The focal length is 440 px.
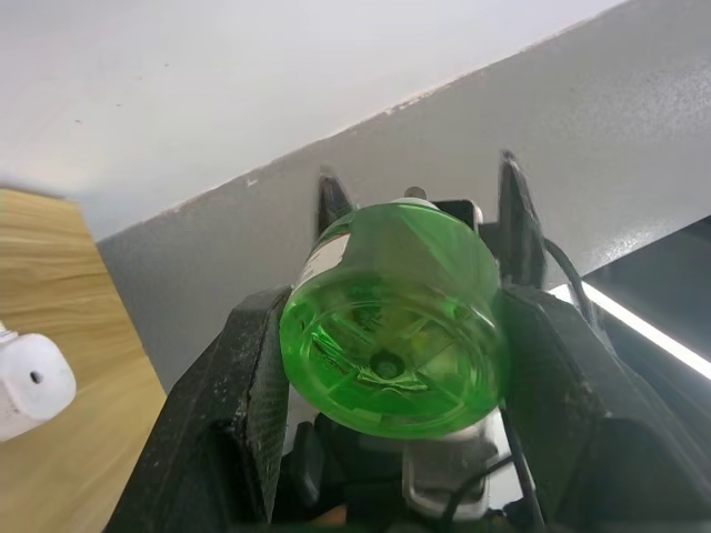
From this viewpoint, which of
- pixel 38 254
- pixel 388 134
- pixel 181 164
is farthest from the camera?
pixel 388 134

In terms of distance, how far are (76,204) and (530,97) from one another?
0.674 metres

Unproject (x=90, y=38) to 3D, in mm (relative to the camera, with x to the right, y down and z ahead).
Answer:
(-158, -136, 268)

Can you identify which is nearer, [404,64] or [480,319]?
[480,319]

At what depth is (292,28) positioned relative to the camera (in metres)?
0.350

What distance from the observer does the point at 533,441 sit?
73 millimetres

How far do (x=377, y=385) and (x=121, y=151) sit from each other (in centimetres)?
42.9

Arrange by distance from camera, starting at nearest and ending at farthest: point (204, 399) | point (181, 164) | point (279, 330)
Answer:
point (204, 399) → point (279, 330) → point (181, 164)

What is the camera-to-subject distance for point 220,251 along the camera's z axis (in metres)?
0.716

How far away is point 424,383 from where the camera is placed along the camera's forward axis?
0.086m

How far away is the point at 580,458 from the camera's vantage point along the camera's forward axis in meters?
0.061

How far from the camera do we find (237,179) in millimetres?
695

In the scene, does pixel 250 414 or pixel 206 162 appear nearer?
pixel 250 414

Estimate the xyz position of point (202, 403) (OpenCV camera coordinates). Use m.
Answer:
(-0.021, 0.020, 0.063)

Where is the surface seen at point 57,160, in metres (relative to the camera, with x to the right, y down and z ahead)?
(-0.261, -0.091, 0.392)

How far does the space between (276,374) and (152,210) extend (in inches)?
25.76

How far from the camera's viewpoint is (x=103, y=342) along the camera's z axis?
1.380ft

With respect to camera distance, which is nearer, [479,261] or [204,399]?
[204,399]

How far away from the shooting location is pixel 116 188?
507 mm

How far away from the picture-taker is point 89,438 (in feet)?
1.119

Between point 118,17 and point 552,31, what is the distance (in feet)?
2.095

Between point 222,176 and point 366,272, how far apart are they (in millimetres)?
623
